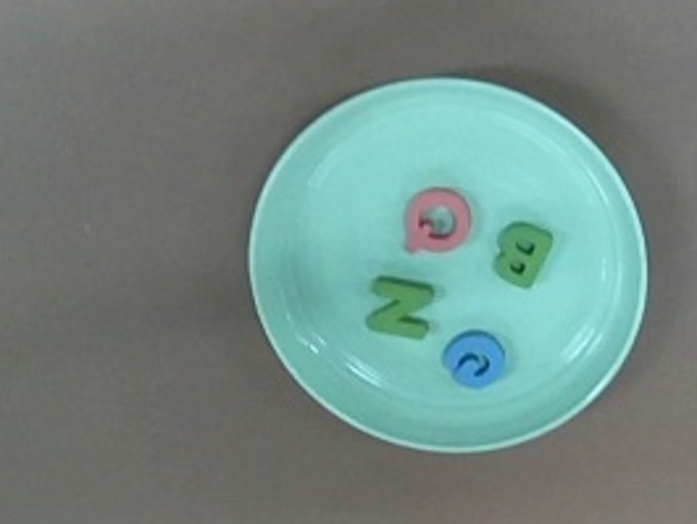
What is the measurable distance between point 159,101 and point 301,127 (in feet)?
0.23

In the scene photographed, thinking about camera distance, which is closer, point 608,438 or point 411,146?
point 411,146

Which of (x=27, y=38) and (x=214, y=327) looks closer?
(x=27, y=38)

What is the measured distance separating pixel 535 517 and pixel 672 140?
231 millimetres

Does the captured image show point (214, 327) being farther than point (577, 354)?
Yes

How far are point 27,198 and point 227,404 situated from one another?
0.493ft

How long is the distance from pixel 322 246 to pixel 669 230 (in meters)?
0.18

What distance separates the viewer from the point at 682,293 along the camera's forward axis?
50.9 centimetres

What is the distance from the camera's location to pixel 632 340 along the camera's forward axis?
49.5 cm

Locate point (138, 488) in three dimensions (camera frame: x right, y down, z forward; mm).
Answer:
(-121, 133, 620)

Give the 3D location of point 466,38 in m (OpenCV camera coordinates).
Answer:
(0.058, -0.107, 0.489)

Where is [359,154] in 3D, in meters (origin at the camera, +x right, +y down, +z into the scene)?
(0.007, -0.053, 0.517)

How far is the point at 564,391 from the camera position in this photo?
526mm

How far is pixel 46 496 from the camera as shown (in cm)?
63.6

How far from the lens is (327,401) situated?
54.4 cm

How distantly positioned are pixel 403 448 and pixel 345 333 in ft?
0.26

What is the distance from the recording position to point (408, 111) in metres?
0.50

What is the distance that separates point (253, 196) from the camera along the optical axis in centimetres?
53.9

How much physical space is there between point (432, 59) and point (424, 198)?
0.07 metres

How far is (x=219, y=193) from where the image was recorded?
1.781ft

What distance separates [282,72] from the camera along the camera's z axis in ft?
1.69
